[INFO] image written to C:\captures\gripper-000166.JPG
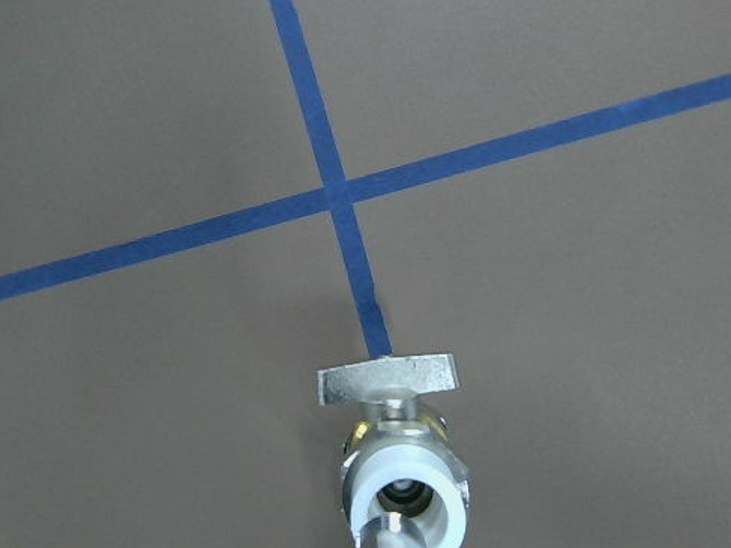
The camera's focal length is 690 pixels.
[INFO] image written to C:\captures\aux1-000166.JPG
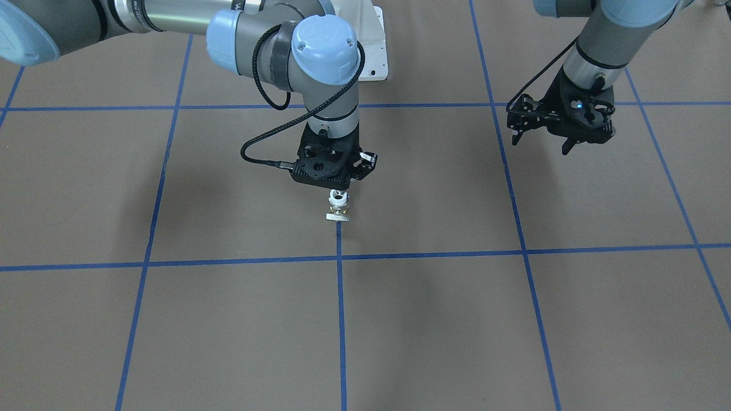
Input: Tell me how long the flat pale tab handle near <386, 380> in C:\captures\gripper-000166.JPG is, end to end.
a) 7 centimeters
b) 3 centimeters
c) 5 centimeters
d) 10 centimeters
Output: c
